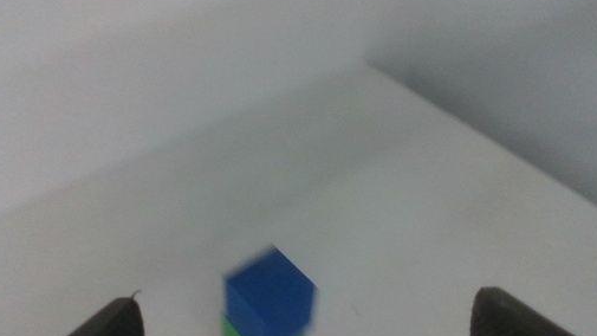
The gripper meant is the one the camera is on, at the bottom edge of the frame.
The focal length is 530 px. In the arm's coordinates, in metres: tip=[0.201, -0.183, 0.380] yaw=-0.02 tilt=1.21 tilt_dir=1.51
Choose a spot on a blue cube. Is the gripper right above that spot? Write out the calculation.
Blue cube: at (270, 301)
Going straight down, the gripper lands: below the picture
Gap right in the picture: about -0.002 m
Gap up in the picture: about 0.170 m
Picture right, in the arm's axes = (cos(yaw), sin(yaw)) = (cos(-0.02), sin(-0.02)) = (1.000, -0.020)
Picture up, in the arm's axes = (-sin(yaw), cos(yaw)) = (0.020, 1.000)
Move = gap right * picture right + gap up * picture up = -0.002 * (1.000, -0.020) + 0.170 * (0.020, 1.000) = (0.001, 0.170) m
Target = tip + move = (0.201, -0.183) + (0.001, 0.170) = (0.202, -0.013) m
Length of the move = sqrt(0.001^2 + 0.170^2) = 0.170 m
Lined up (within 0.02 m)? 0.170 >= 0.02, so no
